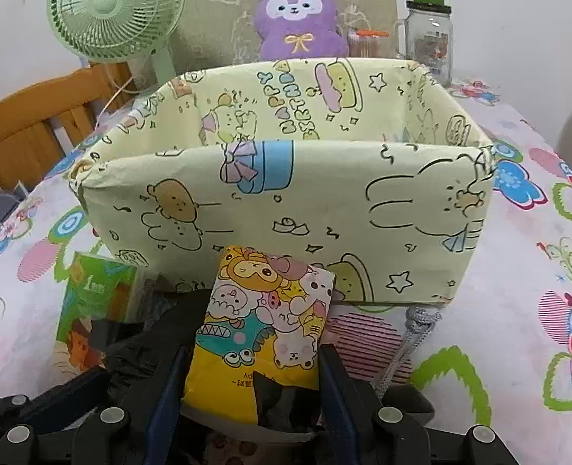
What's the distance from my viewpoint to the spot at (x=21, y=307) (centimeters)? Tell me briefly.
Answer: The spot at (x=21, y=307) has a depth from the camera of 20.3 cm.
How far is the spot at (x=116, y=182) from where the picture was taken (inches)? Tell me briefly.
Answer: In camera coordinates, the spot at (x=116, y=182) has a depth of 5.0 in.
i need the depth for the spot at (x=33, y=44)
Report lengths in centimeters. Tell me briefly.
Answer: Measured from the camera, the spot at (x=33, y=44) is 52.4 cm away.
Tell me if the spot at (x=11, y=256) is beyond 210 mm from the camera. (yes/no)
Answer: Yes.
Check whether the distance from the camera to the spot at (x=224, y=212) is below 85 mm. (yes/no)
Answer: No.
